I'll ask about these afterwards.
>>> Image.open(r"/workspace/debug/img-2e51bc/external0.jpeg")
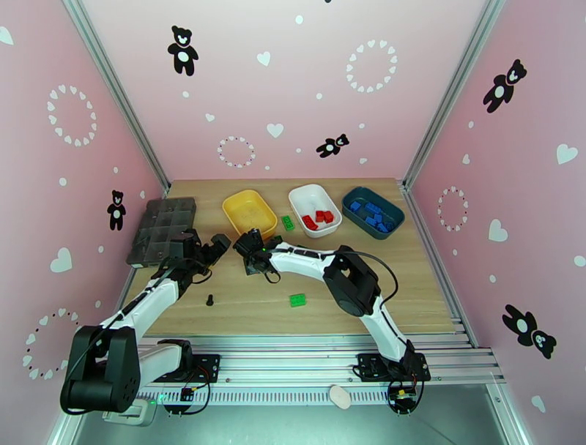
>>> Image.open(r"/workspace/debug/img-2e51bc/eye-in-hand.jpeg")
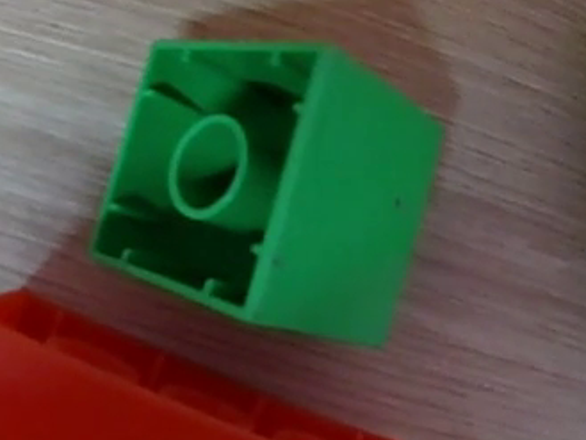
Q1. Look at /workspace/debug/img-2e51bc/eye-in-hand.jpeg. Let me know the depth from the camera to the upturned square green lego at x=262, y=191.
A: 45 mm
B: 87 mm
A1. B: 87 mm

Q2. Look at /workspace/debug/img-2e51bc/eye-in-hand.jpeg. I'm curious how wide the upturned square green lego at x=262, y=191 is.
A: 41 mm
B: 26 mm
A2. A: 41 mm

